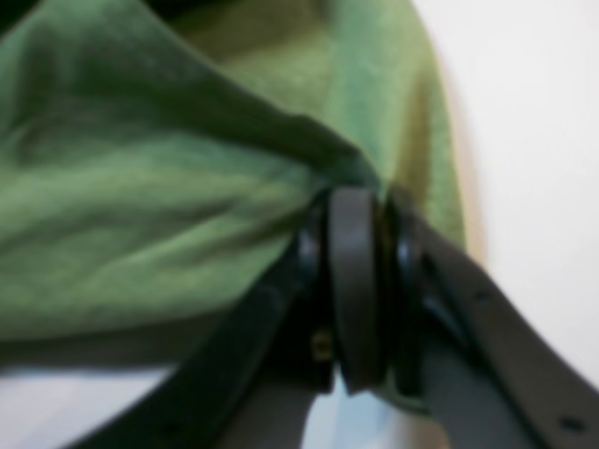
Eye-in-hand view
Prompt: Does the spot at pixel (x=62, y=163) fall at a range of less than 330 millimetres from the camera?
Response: yes

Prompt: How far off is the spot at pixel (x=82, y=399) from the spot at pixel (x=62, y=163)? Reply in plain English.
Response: The distance from the spot at pixel (x=62, y=163) to the spot at pixel (x=82, y=399) is 71 millimetres.

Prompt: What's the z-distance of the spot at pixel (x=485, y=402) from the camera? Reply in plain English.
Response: The spot at pixel (x=485, y=402) is at a depth of 64 millimetres.

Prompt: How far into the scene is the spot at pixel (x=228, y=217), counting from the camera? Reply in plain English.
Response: The depth at the spot at pixel (x=228, y=217) is 135 millimetres.

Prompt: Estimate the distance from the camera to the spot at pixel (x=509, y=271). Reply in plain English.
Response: The distance from the camera to the spot at pixel (x=509, y=271) is 139 millimetres.

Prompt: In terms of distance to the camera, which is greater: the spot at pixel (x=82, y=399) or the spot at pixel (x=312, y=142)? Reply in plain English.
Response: Between the spot at pixel (x=82, y=399) and the spot at pixel (x=312, y=142), the greater distance from the camera belongs to the spot at pixel (x=82, y=399).

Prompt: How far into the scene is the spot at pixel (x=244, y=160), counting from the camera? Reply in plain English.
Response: The image puts the spot at pixel (x=244, y=160) at a depth of 138 millimetres.

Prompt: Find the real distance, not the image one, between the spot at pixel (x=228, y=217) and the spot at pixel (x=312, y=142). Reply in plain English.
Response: The real-world distance between the spot at pixel (x=228, y=217) and the spot at pixel (x=312, y=142) is approximately 31 millimetres.

